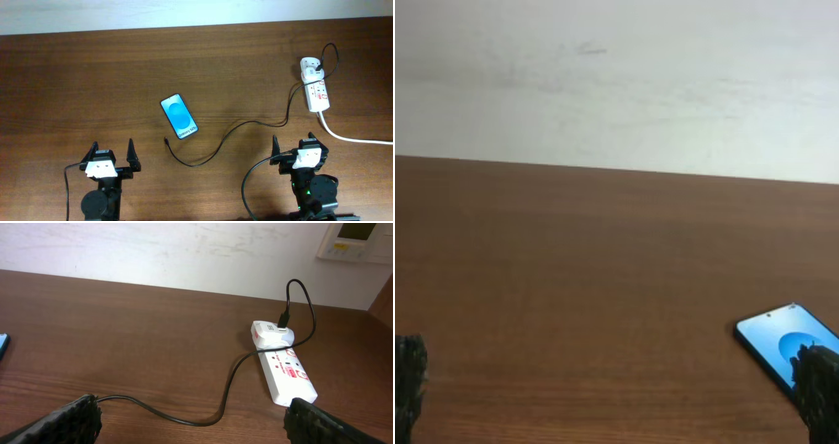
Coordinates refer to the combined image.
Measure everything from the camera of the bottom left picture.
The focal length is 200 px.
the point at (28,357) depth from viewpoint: 32.2 centimetres.
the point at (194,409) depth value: 27.7 centimetres.
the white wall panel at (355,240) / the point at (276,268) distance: 20.8 centimetres.
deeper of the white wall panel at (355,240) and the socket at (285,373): The white wall panel.
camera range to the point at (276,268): 57.9 centimetres.
